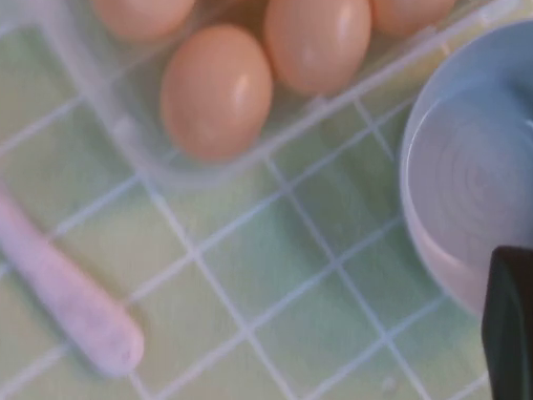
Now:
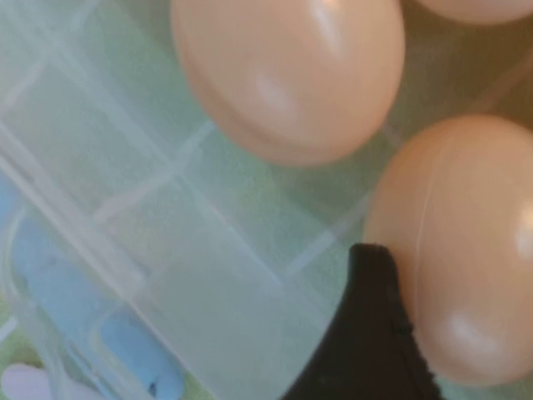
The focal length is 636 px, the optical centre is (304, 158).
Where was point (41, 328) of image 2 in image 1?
out of view
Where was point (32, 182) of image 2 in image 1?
out of view
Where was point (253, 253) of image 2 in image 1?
[25, 14]
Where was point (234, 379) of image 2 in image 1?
out of view
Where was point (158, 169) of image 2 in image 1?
out of view
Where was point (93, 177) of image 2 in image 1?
out of view
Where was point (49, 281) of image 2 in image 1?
out of view
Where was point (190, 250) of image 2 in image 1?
out of view
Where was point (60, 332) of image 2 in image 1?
out of view
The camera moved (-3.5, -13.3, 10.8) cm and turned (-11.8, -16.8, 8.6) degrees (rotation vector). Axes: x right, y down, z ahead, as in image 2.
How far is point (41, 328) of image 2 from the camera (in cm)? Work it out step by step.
Match in image 1: out of view, so can't triangulate
Estimated depth ≈ 19.0 cm
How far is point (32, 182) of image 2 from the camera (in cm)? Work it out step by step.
Match in image 1: out of view, so can't triangulate
Estimated depth ≈ 17.6 cm
